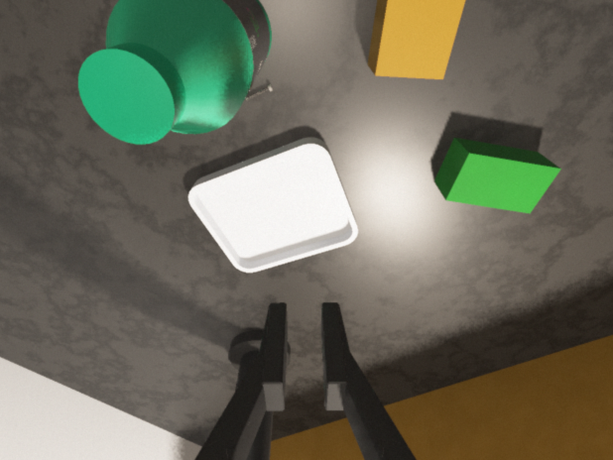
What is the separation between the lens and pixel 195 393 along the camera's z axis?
1.882ft

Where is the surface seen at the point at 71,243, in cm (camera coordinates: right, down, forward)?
(-26.6, 1.5, 37.0)

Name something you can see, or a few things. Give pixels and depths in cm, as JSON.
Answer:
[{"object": "tray", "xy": [276, 206], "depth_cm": 33.6}, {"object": "bottle", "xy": [194, 45], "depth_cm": 12.4}, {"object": "block", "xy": [415, 32], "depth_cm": 21.2}, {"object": "bolt", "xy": [260, 92], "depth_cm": 26.8}]

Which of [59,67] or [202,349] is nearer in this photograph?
[59,67]

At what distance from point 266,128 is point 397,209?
155 mm

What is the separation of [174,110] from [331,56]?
0.186 metres

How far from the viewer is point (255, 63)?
17.0 cm

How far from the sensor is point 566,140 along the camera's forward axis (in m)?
0.295

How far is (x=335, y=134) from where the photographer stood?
0.292 metres

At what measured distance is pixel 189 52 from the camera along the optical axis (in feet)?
0.400

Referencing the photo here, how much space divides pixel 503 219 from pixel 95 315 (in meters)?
0.521

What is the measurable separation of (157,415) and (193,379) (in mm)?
166

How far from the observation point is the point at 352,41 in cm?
24.8

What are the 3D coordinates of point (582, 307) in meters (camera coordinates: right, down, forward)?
(0.360, 0.101, 0.432)

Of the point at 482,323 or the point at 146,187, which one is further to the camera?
the point at 482,323

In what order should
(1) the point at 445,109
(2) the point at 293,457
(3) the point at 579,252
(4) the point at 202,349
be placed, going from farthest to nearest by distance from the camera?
(2) the point at 293,457
(4) the point at 202,349
(3) the point at 579,252
(1) the point at 445,109

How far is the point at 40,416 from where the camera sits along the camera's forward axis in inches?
20.32

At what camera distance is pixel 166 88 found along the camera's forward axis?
0.104 meters
